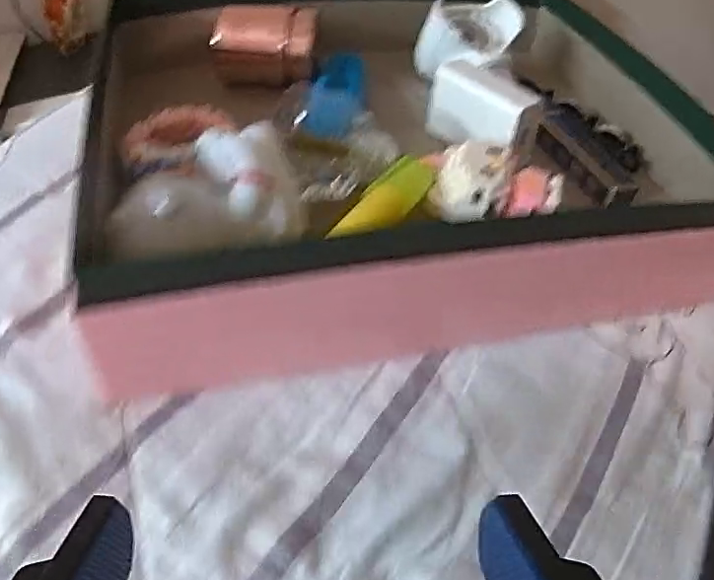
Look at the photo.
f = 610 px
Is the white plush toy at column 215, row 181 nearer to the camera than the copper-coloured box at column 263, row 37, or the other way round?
The white plush toy

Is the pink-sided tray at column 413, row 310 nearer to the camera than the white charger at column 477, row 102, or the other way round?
The pink-sided tray

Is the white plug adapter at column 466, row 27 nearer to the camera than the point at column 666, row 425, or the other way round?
The point at column 666, row 425

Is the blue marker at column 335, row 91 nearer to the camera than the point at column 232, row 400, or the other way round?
The point at column 232, row 400

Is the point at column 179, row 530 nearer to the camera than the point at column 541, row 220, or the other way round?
The point at column 179, row 530

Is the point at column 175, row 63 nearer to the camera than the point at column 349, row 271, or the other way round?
The point at column 349, row 271

